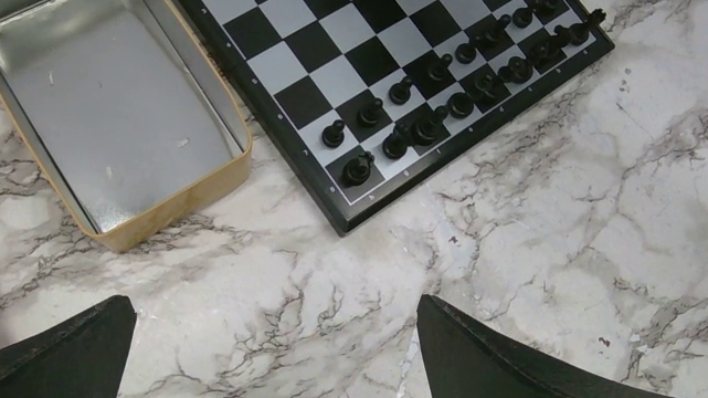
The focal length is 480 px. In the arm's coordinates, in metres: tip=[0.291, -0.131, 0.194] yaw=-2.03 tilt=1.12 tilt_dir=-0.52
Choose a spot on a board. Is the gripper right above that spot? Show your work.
Board: pixel (317, 38)
Spot straight below the gripper: (253, 337)
Error right in the image ≈ 0.044 m
Error up in the image ≈ 0.216 m
Image right, in the arm's axes = (cos(yaw), sin(yaw)) = (cos(-2.03), sin(-2.03)) = (-0.443, -0.896)
Image up, in the arm's axes = (-sin(yaw), cos(yaw)) = (0.896, -0.443)
Move = error right × image right + error up × image up = 0.044 × (-0.443, -0.896) + 0.216 × (0.896, -0.443) = (0.174, -0.135) m
Target = tip + move = (0.291, -0.131) + (0.174, -0.135) = (0.465, -0.266) m
Distance to move = √(0.174² + (-0.135)²) = 0.220 m
Lined up (within 0.02 m)? 0.220 ≥ 0.02, so no
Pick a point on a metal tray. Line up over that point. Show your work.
Metal tray: pixel (108, 84)
Spot straight below the gripper: (253, 337)
Error right in the image ≈ -0.105 m
Error up in the image ≈ 0.177 m
Image right, in the arm's axes = (cos(yaw), sin(yaw)) = (cos(-2.03), sin(-2.03)) = (-0.443, -0.896)
Image up, in the arm's axes = (-sin(yaw), cos(yaw)) = (0.896, -0.443)
Move = error right × image right + error up × image up = -0.105 × (-0.443, -0.896) + 0.177 × (0.896, -0.443) = (0.205, 0.016) m
Target = tip + move = (0.291, -0.131) + (0.205, 0.016) = (0.496, -0.115) m
Distance to move = √(0.205² + 0.016²) = 0.206 m
Already lined up (within 0.02 m)? 0.206 ≥ 0.02, so no
